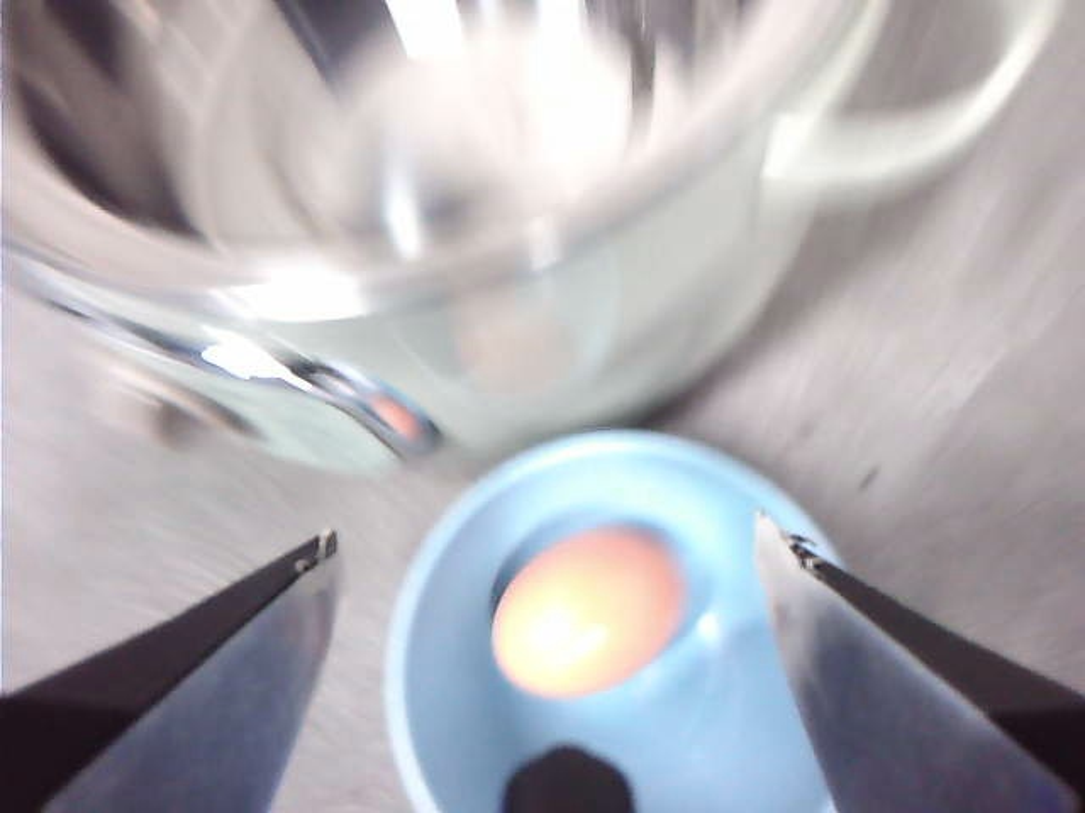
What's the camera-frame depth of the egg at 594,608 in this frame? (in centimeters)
22.0 cm
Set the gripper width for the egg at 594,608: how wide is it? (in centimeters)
4.5 cm
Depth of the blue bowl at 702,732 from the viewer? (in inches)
9.0 in
